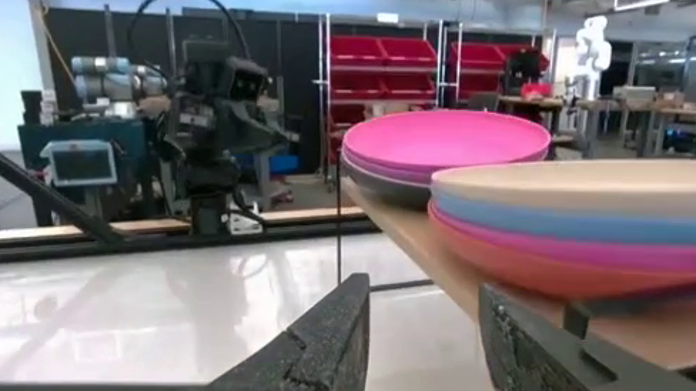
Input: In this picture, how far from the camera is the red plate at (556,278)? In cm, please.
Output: 20.4 cm
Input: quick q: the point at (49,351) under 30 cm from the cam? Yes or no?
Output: no
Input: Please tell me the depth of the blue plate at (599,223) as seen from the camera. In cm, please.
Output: 18.7 cm
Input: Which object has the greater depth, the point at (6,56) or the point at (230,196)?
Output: the point at (6,56)
